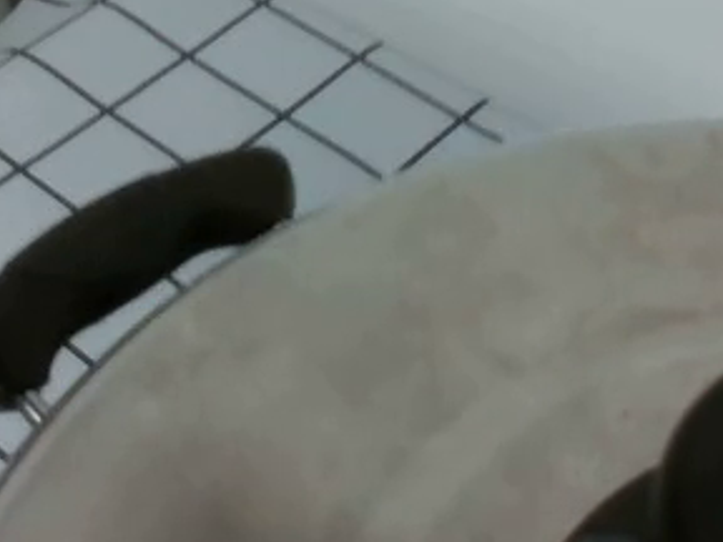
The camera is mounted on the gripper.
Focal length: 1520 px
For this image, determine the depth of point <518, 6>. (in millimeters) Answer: 507 millimeters
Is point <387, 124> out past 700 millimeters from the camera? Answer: no
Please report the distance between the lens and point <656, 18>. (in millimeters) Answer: 473 millimeters
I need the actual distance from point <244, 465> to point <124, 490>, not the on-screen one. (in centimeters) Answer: 1.5 centimeters
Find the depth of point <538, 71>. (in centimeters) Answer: 51.6 centimeters
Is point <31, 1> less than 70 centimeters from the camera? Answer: yes
